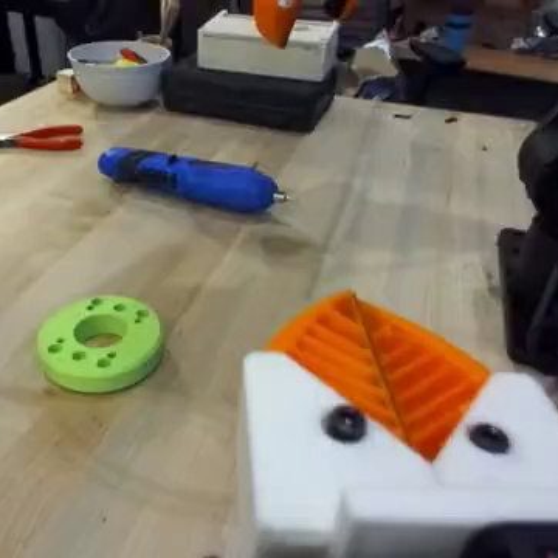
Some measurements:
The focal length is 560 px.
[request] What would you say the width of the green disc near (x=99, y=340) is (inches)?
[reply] About 3.4in
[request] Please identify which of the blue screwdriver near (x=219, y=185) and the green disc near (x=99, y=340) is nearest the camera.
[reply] The green disc
